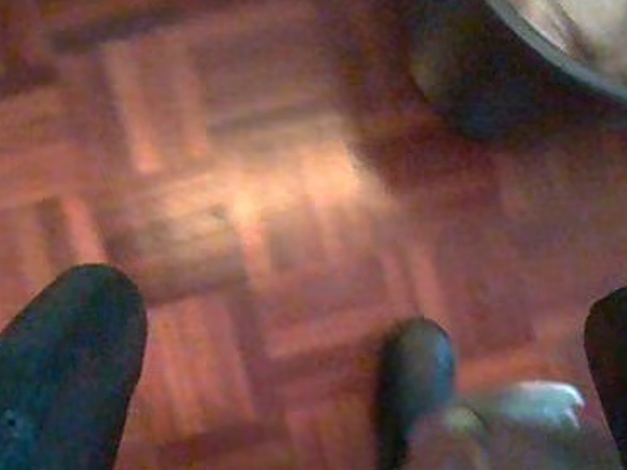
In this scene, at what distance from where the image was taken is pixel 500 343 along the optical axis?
645mm

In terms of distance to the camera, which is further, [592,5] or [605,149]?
[605,149]

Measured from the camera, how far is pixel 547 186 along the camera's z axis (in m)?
0.658

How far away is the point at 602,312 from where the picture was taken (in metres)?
0.100

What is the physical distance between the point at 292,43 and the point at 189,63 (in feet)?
0.318

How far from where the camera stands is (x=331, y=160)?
0.656 metres

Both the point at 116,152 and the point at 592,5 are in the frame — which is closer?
the point at 592,5

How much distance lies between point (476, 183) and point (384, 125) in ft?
0.336

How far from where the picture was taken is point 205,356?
0.639m

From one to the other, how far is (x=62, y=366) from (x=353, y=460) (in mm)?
603

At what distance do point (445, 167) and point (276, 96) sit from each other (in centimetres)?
17.1

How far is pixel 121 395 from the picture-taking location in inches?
3.50

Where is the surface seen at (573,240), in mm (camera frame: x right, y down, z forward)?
(246, 6, 655)

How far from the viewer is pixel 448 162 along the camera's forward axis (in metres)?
0.657

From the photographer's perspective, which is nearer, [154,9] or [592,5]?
[592,5]

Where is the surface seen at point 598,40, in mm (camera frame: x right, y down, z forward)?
(216, -147, 529)

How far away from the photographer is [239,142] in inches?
25.74
